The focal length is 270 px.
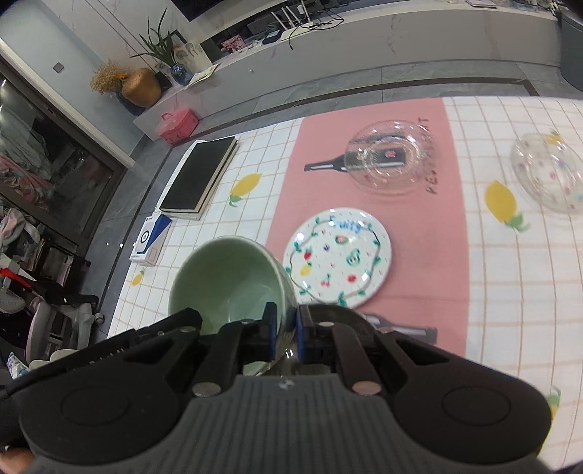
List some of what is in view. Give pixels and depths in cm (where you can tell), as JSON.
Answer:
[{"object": "clear glass bowl", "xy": [548, 175]}, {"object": "clear glass plate", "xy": [392, 159]}, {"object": "white fruit-pattern plate", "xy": [337, 261], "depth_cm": 34.5}, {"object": "blue-and-white box", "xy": [151, 239], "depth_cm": 54.5}, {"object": "black book", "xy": [200, 177], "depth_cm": 56.8}]

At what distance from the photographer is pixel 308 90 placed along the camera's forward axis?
4.388 ft

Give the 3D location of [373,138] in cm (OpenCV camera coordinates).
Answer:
(14.3, -18.0, 41.7)

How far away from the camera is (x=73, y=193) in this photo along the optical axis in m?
2.02

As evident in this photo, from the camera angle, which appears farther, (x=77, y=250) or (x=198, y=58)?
(x=77, y=250)

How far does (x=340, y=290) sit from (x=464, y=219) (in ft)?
0.60

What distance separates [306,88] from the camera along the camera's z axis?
1.36m

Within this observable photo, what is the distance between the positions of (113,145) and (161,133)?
668 mm

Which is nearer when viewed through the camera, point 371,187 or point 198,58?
point 371,187

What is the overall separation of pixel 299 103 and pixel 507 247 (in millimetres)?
1326

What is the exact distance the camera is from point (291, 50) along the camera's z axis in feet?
3.96

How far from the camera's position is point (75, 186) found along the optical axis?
2.03 metres

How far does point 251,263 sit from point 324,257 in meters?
0.20

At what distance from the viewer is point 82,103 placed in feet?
5.29

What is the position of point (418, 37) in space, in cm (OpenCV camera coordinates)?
(64.0, -102.1, 92.3)

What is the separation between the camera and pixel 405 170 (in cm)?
36.3

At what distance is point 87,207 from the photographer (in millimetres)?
2120

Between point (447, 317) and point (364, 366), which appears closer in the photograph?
point (364, 366)
